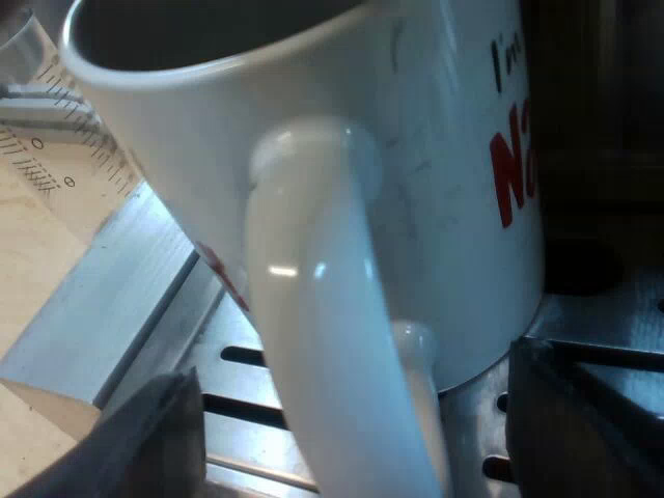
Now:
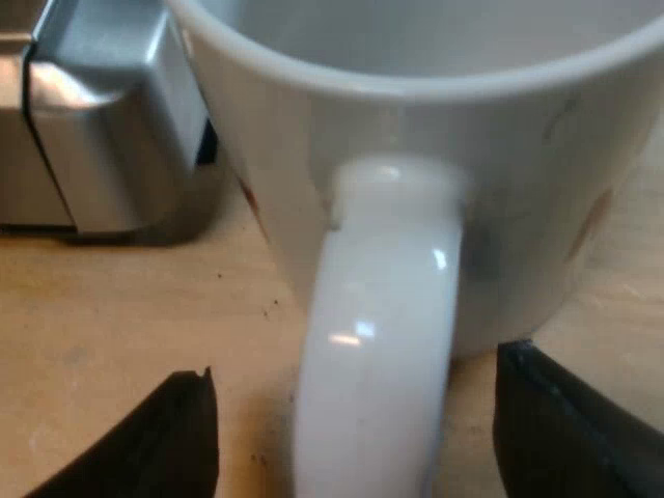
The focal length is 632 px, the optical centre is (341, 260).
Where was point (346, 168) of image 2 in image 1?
moved
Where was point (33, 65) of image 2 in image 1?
out of view
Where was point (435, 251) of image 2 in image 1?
moved
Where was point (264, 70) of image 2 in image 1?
moved
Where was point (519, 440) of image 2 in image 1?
on the gripper
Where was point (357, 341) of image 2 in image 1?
moved
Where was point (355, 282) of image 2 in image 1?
moved
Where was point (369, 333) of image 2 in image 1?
moved
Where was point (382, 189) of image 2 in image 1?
moved
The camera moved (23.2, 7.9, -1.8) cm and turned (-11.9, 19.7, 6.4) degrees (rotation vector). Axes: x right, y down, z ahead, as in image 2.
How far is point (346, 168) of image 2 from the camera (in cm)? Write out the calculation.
Same point in image 1: it moved, so can't triangulate
Depth ≈ 8.1 cm
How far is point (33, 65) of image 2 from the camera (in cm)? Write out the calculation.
Same point in image 1: out of view, so can't triangulate
Depth ≈ 13.2 cm
